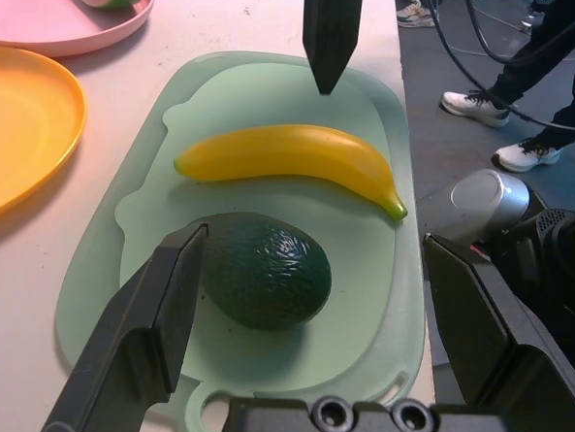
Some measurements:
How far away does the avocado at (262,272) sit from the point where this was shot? 6.5 in.
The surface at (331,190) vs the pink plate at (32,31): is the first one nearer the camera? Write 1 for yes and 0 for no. 1
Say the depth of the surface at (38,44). 12.6 in.
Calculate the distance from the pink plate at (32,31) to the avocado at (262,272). 14.8 in.
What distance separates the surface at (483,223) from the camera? 19.5 in.
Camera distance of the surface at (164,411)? 6.9 in.
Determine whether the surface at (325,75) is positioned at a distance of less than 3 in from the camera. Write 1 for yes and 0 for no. 0
